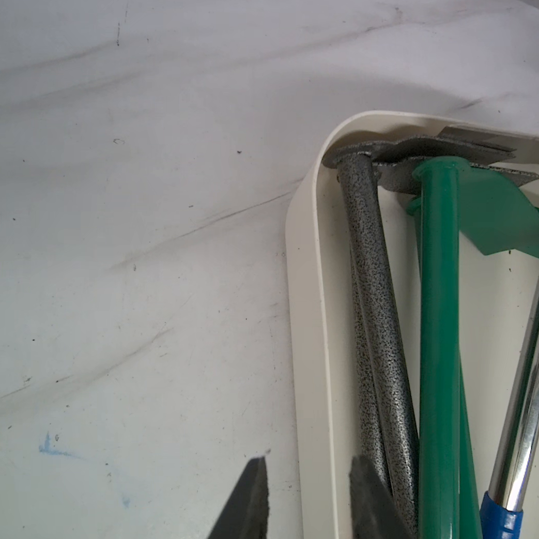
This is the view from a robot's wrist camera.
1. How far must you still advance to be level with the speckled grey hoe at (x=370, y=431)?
3.8 inches.
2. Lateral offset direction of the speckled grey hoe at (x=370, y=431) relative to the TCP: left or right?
Right.
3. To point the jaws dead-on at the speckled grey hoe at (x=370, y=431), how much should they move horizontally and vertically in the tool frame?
Right by 2.0 inches and down by 3.9 inches.
